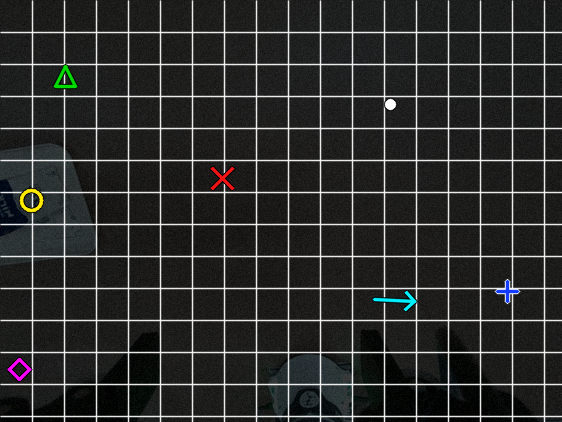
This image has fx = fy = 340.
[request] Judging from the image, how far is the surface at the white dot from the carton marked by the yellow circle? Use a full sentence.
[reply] The actual distance between the surface at the white dot and the carton marked by the yellow circle is close to 62.0 cm.
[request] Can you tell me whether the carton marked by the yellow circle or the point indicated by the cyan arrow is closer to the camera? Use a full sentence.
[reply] In this photo, of the carton marked by the yellow circle and the point indicated by the cyan arrow, the one closer to the camera is the carton marked by the yellow circle.
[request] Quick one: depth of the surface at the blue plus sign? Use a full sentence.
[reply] The z-distance from the camera to the surface at the blue plus sign is 67.8 cm.
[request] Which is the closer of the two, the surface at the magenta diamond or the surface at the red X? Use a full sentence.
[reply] Looking at the surface at the magenta diamond and the surface at the red X, what sits nearer the lens is the surface at the red X.
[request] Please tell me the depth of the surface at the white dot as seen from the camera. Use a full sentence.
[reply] The distance from the camera to the surface at the white dot is 57.7 cm.
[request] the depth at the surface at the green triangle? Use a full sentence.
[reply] The surface at the green triangle has a depth from the camera of 57.9 cm.
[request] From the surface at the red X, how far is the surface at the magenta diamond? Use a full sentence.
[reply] The Euclidean distance from the surface at the red X to the surface at the magenta diamond measures 67.4 cm.
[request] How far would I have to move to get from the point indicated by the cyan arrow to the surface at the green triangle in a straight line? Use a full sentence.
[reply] The estimated distance from the surface at the green triangle to the point indicated by the cyan arrow is 77.6 cm.
